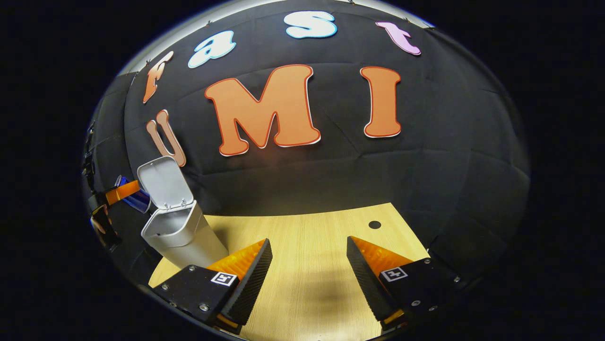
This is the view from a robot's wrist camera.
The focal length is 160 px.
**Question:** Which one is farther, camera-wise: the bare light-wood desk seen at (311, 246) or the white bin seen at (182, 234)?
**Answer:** The bare light-wood desk is deeper.

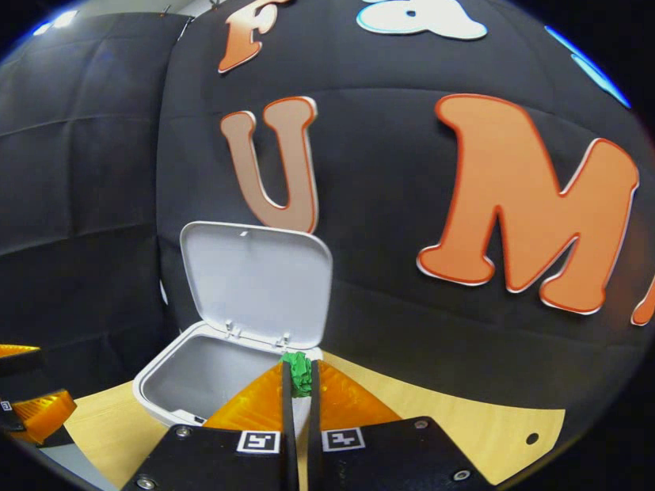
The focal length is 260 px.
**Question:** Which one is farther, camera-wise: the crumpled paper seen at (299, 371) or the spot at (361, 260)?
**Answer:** The spot at (361, 260) is deeper.

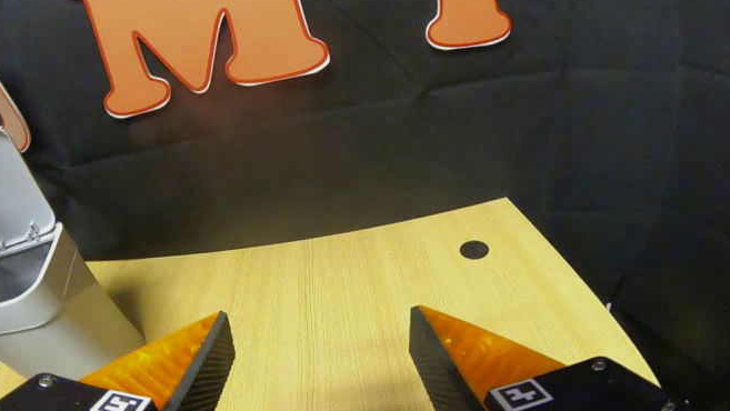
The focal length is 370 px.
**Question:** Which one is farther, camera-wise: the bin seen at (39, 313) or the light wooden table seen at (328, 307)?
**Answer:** The light wooden table is deeper.

